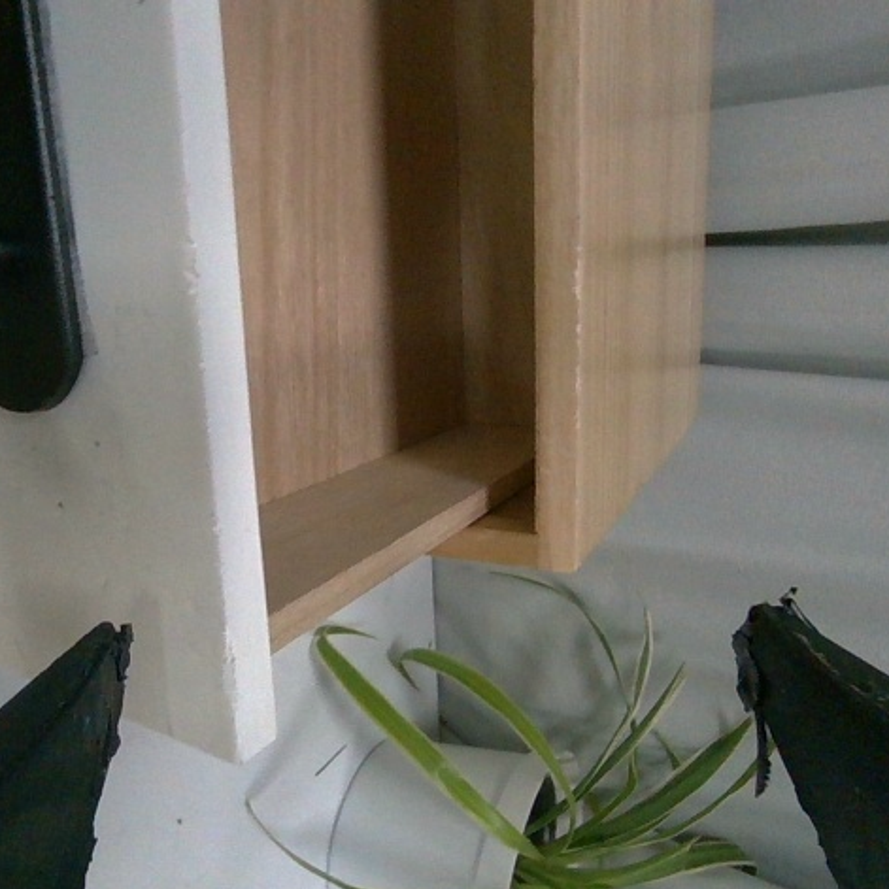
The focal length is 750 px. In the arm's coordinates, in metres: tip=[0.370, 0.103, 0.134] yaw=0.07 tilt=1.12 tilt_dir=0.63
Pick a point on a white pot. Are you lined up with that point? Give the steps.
White pot: pixel (402, 838)
Where the gripper would land if it went straight down: (95, 583)
Gap right in the image ≈ 0.338 m
Gap up in the image ≈ -0.226 m
Image right, in the arm's axes = (cos(yaw), sin(yaw)) = (cos(0.07), sin(0.07)) = (0.998, 0.070)
Image up, in the arm's axes = (-sin(yaw), cos(yaw)) = (-0.070, 0.998)
Move = gap right × image right + gap up × image up = 0.338 × (0.998, 0.070) + (-0.226) × (-0.070, 0.998) = (0.353, -0.202) m
Goal = tip + move = (0.370, 0.103) + (0.353, -0.202) = (0.723, -0.099) m
Distance to move = √(0.353² + (-0.202)²) = 0.407 m
Lined up (within 0.02 m)? 0.407 ≥ 0.02, so no
